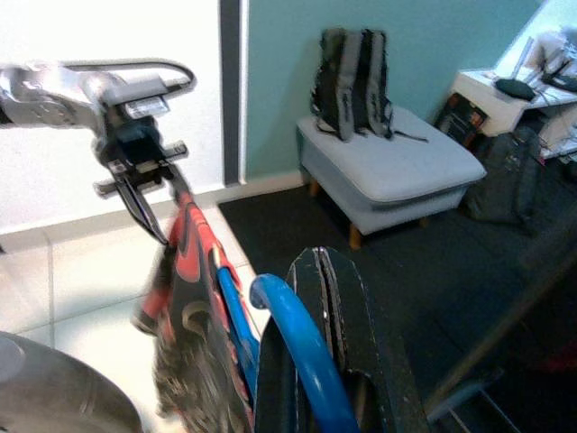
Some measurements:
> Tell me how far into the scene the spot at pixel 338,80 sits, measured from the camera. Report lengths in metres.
Roughly 1.240 m.
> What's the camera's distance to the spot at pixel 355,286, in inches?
The spot at pixel 355,286 sits about 3.2 in away.
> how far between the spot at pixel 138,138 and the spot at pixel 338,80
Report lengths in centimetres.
approx 99.9 cm
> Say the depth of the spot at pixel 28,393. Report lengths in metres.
The spot at pixel 28,393 sits about 0.401 m away.
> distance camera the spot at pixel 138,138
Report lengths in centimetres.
It's roughly 37.1 cm from the lens.
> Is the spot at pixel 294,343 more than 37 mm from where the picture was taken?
yes
